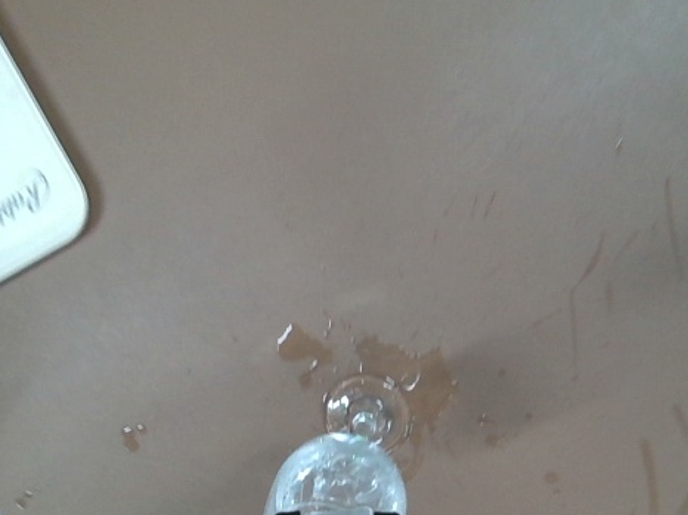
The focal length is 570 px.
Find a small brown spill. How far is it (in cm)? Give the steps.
Location: (297, 344)
Opposite edges: (282, 336), (321, 363)
Size in pixels = √((321 − 282)² + (363 − 336)²) = 47 px
Real size ≈ 3.8 cm
Distance from the camera = focal length × real size / size in pixels = 570 × 3.8 / 47 = 46.1 cm
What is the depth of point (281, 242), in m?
0.44
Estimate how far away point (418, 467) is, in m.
0.47
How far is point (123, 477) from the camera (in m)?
0.50
